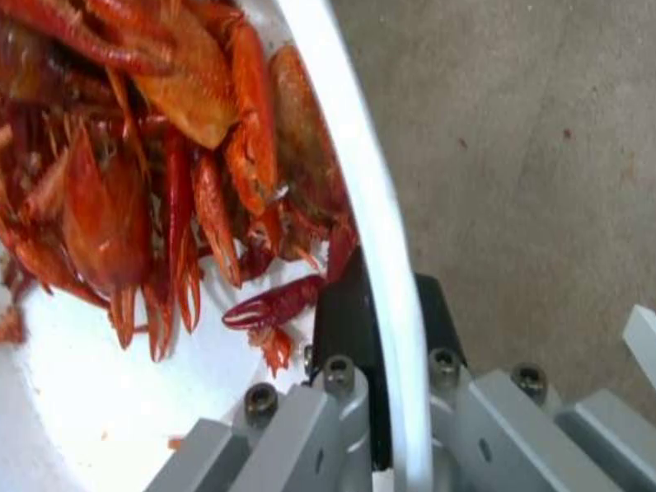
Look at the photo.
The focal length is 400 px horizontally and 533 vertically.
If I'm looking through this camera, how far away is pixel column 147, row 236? Roughly 16.5cm from the viewpoint.
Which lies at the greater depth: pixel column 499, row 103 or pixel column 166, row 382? Probably pixel column 499, row 103.
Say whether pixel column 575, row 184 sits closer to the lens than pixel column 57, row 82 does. no
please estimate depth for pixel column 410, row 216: I'd estimate 71.4cm.
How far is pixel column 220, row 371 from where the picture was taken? Depth: 19.2cm.
